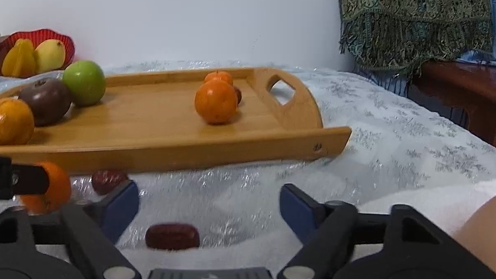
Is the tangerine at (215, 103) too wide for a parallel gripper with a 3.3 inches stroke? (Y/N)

N.

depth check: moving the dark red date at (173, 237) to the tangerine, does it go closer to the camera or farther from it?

Farther.

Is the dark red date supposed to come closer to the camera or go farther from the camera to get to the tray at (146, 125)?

Farther.

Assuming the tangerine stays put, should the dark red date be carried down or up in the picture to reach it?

Up.

